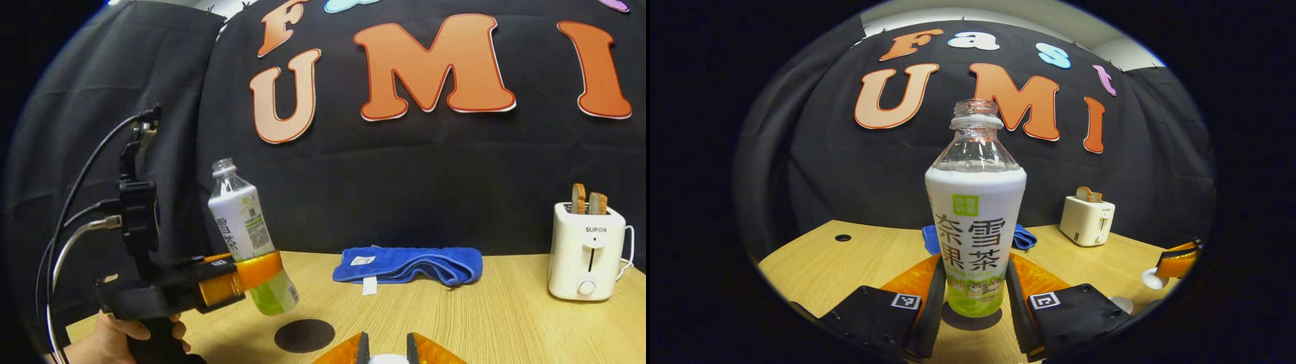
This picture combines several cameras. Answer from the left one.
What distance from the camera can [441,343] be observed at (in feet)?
0.833

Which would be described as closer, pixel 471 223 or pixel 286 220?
pixel 471 223

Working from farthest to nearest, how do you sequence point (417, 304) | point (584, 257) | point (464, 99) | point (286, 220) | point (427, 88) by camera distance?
point (286, 220), point (427, 88), point (464, 99), point (417, 304), point (584, 257)

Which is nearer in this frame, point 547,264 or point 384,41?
point 547,264

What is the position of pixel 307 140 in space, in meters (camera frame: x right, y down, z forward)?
(-0.049, -0.133, 0.746)

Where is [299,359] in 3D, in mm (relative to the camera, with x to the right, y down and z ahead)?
(-49, 262, 278)

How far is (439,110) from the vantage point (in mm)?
535

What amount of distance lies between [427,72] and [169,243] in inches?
38.08

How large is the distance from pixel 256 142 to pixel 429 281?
2.323 feet

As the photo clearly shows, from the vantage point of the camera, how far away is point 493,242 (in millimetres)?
499

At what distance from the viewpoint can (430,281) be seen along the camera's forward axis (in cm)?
46.7

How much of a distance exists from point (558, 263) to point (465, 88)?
44.9cm

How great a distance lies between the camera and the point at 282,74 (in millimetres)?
791

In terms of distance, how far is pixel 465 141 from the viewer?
51.0 centimetres

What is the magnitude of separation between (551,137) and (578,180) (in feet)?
0.411

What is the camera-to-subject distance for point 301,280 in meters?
0.580

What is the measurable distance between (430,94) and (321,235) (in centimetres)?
52.5

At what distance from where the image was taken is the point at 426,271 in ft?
1.553

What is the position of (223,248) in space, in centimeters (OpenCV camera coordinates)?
(-40.3, 27.3, 95.0)

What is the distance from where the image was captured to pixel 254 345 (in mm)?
317

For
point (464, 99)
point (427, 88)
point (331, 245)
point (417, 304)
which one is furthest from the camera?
point (331, 245)

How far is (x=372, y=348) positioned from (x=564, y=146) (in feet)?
1.889

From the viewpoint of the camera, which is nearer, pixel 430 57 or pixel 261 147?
pixel 430 57
